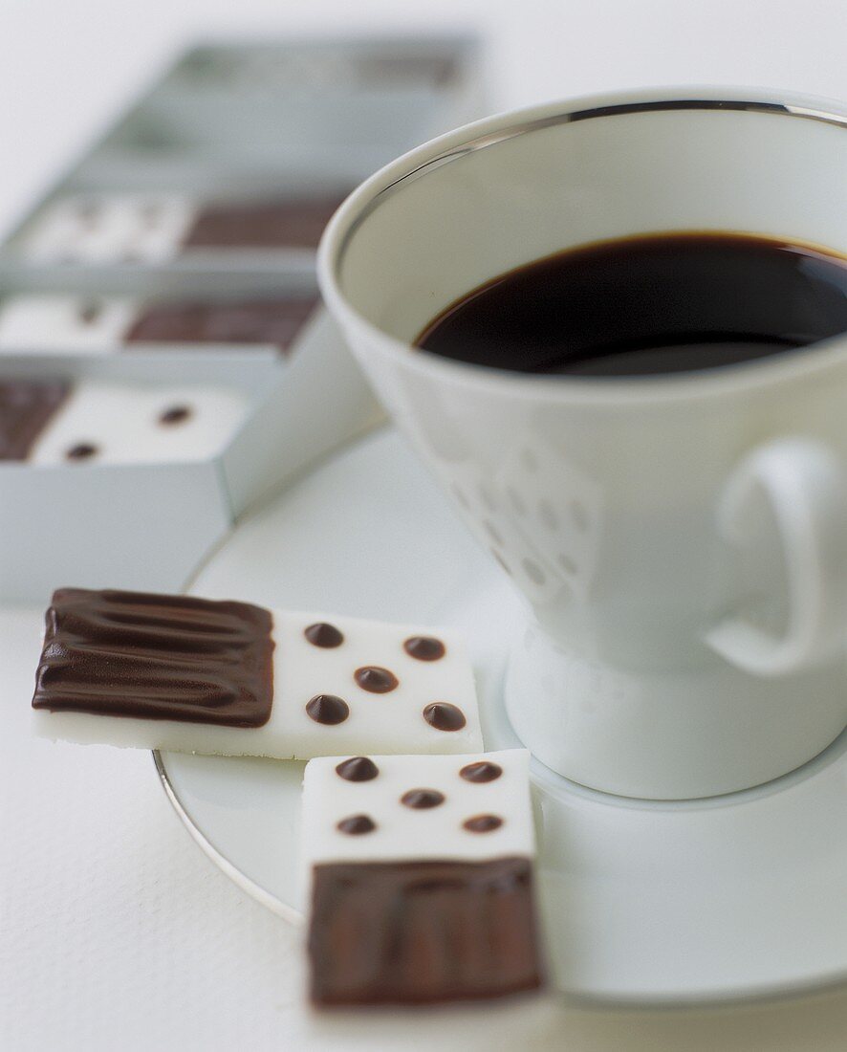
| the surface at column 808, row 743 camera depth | 251 millimetres |
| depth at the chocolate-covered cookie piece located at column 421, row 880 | 228 millimetres |
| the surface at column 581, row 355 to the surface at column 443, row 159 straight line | 30 millimetres |
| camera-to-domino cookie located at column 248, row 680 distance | 258 millimetres |
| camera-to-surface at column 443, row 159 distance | 257 millimetres |
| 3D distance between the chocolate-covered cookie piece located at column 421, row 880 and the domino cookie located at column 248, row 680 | 43 millimetres |
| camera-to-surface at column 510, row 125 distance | 262 millimetres |
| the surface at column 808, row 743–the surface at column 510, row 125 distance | 87 millimetres |
